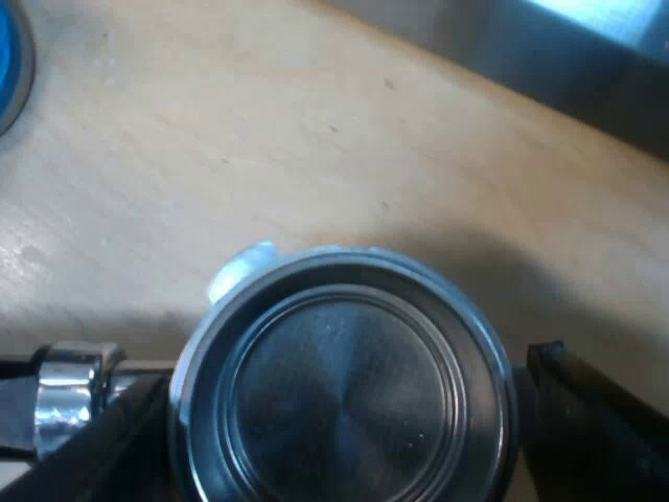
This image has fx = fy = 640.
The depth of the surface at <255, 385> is 4.6 inches.
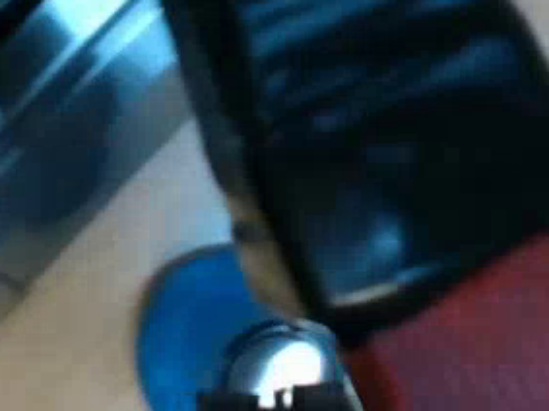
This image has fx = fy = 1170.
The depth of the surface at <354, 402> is 4.3 inches.
